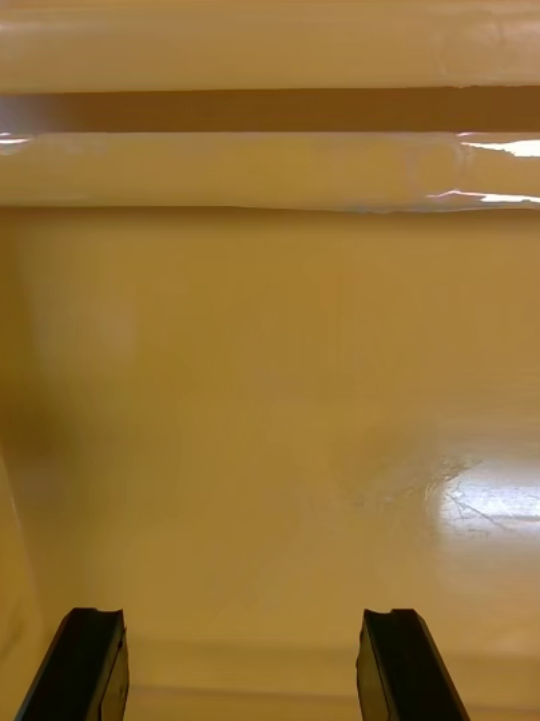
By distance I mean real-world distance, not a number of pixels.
Prompt: Give an estimate of the distance between point (137, 26) and point (334, 563). Tell me briefly.
Response: Around 22.1 centimetres.

Prompt: Which is the far one, point (137, 26) or point (235, 709)? Tell me briefly.
Response: Point (235, 709).

Prompt: Point (274, 78) or point (334, 563), which one's closer? Tell me briefly.
Response: Point (274, 78), I think.

Prompt: is point (56, 165) behind point (255, 281) depth-wise
Response: No.

Prompt: In this photo, does point (151, 76) lie less than 8 centimetres from the point the shot was taken from?
Response: No.

Prompt: Estimate, in the real 3D scene, the distance from point (151, 76) to point (274, 78). Tell me briefly.
Response: About 2.5 centimetres, straight-line.

